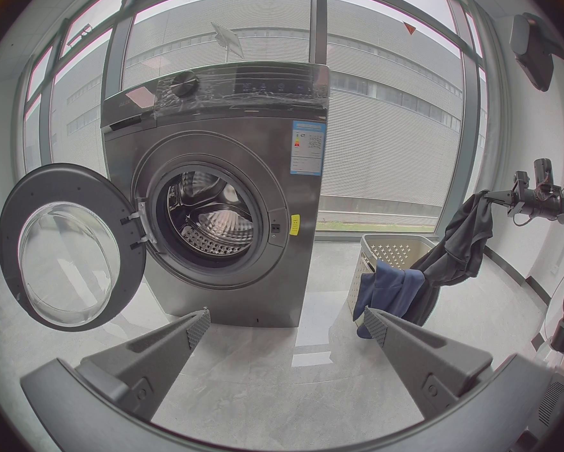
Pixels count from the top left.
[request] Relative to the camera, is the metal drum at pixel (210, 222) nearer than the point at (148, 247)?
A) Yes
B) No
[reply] B
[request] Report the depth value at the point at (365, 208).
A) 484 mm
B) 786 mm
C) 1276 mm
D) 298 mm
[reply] C
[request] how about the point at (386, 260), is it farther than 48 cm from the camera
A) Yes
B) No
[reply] A
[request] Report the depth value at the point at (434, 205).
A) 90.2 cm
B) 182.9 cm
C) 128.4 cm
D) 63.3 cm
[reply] C
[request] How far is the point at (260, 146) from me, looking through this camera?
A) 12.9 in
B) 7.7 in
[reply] A
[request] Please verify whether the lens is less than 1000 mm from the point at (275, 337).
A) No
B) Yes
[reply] B
